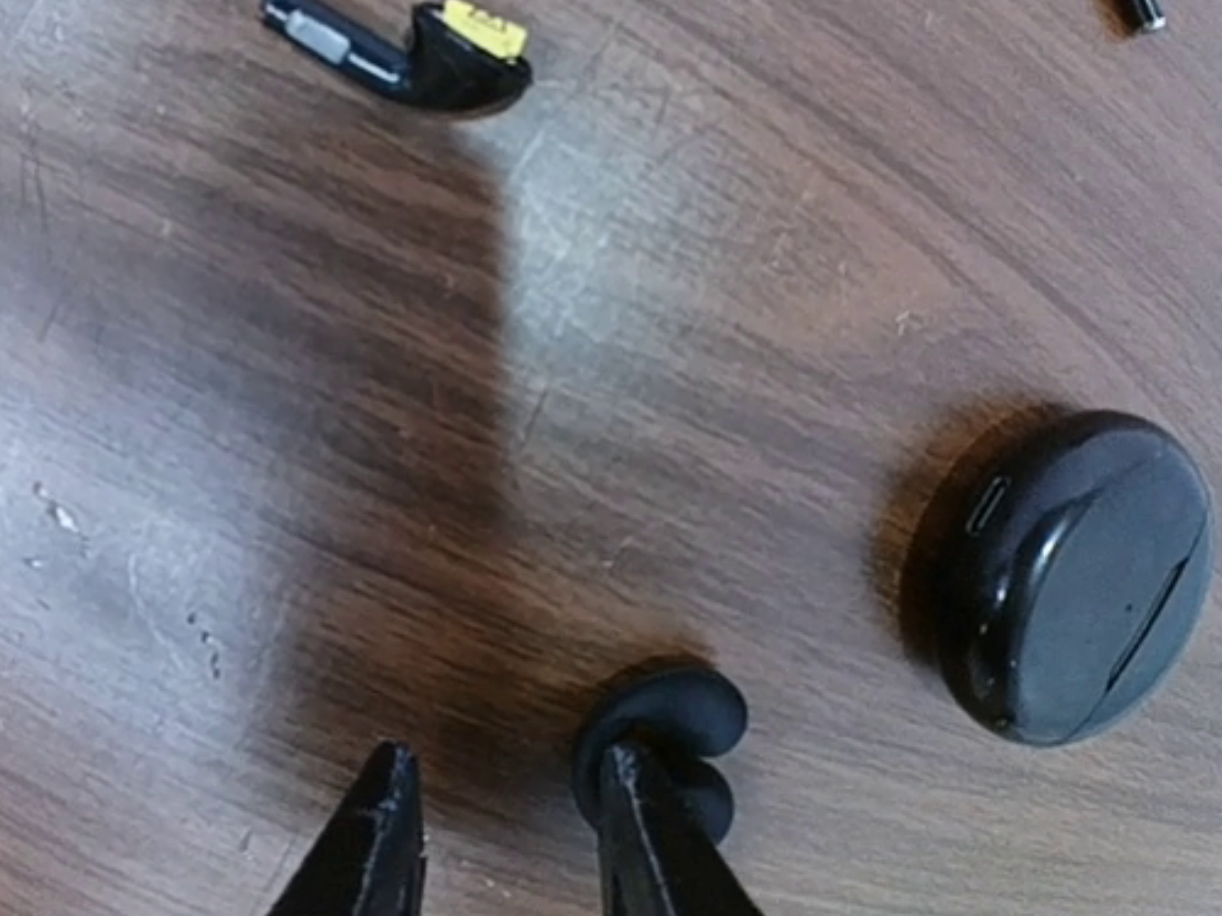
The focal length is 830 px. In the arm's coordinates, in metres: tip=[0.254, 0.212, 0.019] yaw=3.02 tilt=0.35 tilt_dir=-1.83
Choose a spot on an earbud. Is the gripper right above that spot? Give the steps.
Earbud: pixel (461, 64)
Where the gripper would land: (505, 742)
Error right in the image ≈ -0.004 m
Error up in the image ≈ 0.084 m
Image right, in the arm's axes = (cos(yaw), sin(yaw)) = (cos(3.02), sin(3.02)) = (-0.993, 0.121)
Image up, in the arm's axes = (-sin(yaw), cos(yaw)) = (-0.121, -0.993)
Move = error right · image right + error up · image up = -0.004 · (-0.993, 0.121) + 0.084 · (-0.121, -0.993) = (-0.006, -0.084) m
Goal = tip + move = (0.254, 0.212) + (-0.006, -0.084) = (0.248, 0.128) m
Length of the move = √((-0.006)² + (-0.084)²) = 0.084 m
Lined up (within 0.02 m)? 0.084 ≥ 0.02, so no
